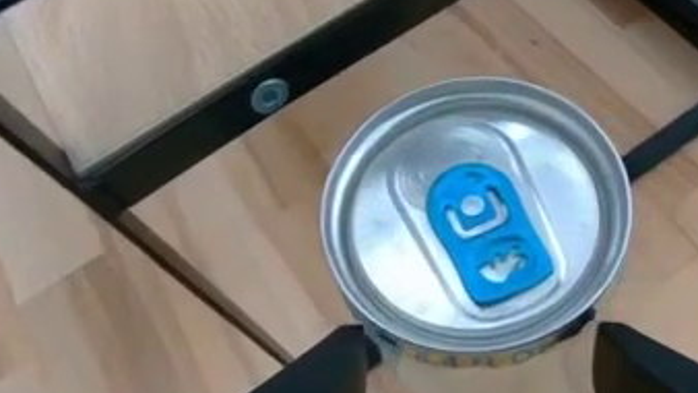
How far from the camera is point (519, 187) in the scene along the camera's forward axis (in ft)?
0.362

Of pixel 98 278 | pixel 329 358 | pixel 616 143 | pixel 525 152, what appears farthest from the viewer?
pixel 98 278

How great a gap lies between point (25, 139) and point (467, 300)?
0.232ft

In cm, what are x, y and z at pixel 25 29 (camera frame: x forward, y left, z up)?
(13.7, 6.1, 3.2)

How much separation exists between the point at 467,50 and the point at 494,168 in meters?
0.200

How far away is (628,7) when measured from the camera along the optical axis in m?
0.291

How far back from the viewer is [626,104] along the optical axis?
0.879 feet

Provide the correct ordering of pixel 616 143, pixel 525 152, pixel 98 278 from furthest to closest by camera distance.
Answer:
pixel 98 278 → pixel 616 143 → pixel 525 152

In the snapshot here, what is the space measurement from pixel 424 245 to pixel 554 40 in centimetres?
21.3

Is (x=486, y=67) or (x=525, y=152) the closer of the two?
(x=525, y=152)

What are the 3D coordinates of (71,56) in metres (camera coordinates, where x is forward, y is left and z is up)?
(0.130, 0.050, 0.025)

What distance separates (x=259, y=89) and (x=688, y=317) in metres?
0.177

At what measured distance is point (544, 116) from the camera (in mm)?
113

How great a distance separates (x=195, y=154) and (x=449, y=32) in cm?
20.7

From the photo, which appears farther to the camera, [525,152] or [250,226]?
[250,226]

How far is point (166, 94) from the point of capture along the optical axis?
4.73 inches

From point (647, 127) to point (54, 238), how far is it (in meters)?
0.252

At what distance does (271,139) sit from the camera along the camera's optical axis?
0.985 feet

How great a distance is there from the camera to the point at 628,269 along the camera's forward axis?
0.768ft

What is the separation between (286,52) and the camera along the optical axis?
0.396ft

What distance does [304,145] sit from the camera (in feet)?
0.966

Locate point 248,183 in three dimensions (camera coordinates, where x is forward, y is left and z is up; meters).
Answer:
(0.291, 0.041, 0.005)
